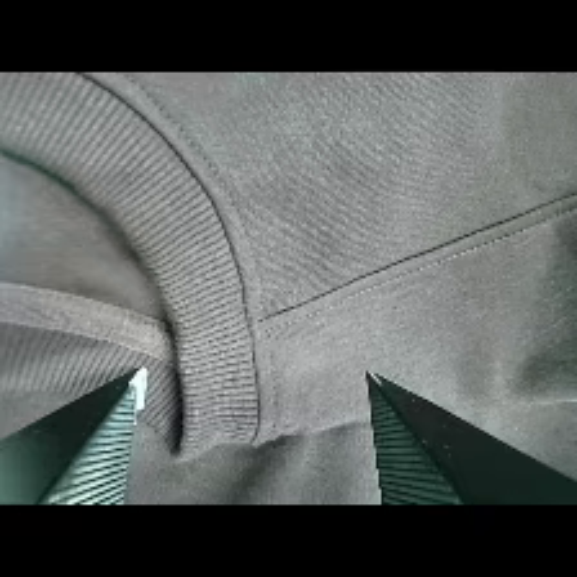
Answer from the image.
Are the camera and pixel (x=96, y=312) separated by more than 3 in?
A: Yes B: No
A
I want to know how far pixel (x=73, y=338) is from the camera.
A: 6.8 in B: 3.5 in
A
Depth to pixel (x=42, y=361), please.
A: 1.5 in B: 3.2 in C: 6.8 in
C
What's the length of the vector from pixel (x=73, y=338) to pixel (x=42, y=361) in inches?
0.5 in
